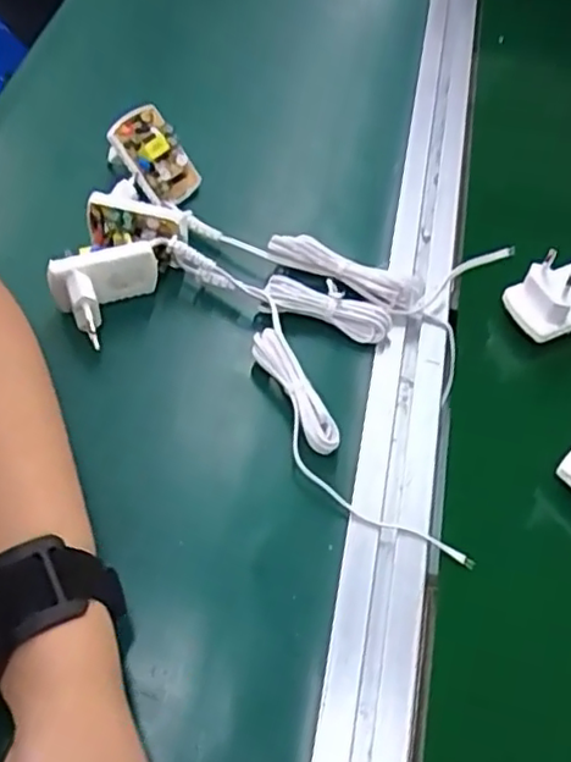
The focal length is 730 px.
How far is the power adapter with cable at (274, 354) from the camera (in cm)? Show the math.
Endpoints: (47, 281), (473, 564)
Physical span: about 27.7 cm
Apparent span = sqrt((473 - 47)^2 + (564 - 281)^2) = 511 px
Distance = focal length * physical span / apparent span = 730 * 27.7 / 511 = 39.6 cm
